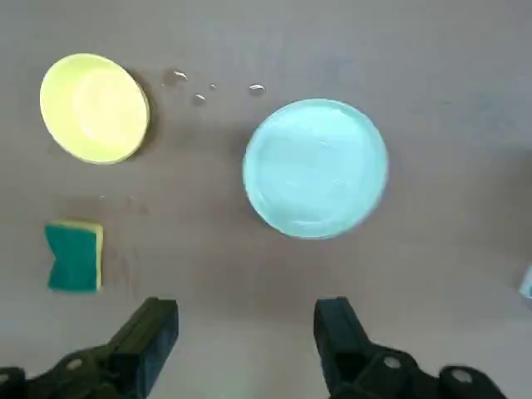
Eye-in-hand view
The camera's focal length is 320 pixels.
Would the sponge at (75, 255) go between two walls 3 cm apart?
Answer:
Nope.
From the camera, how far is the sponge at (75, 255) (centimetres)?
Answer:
44.7
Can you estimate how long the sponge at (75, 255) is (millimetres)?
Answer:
106
